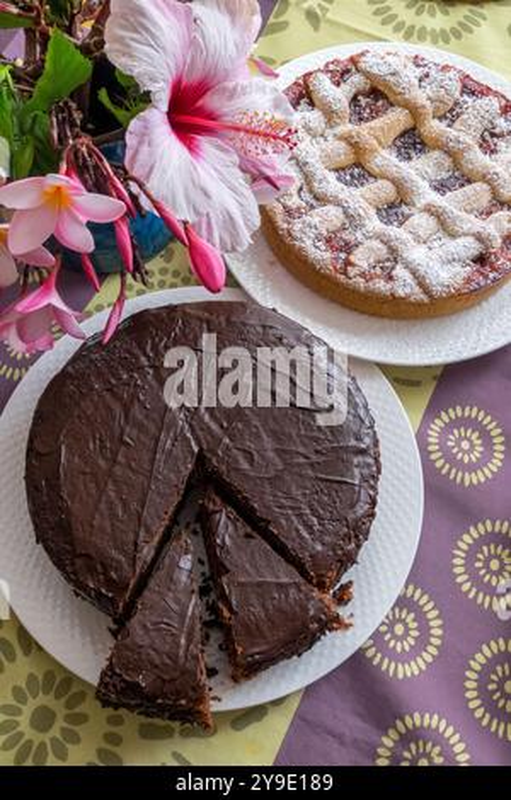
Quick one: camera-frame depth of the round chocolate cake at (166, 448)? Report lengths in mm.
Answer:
In this image, the depth of the round chocolate cake at (166, 448) is roughly 960 mm.
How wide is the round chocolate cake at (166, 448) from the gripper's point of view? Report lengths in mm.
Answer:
Measured across, the round chocolate cake at (166, 448) comes to 239 mm.
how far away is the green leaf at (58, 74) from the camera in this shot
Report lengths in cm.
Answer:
The green leaf at (58, 74) sits 81.4 cm from the camera.
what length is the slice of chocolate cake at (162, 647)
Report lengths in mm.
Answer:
At its longest, the slice of chocolate cake at (162, 647) measures roughly 119 mm.
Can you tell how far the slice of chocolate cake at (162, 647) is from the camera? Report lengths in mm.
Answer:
From the viewpoint of this photo, the slice of chocolate cake at (162, 647) is 899 mm away.
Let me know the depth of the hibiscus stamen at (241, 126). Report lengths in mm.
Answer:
From the viewpoint of this photo, the hibiscus stamen at (241, 126) is 825 mm away.
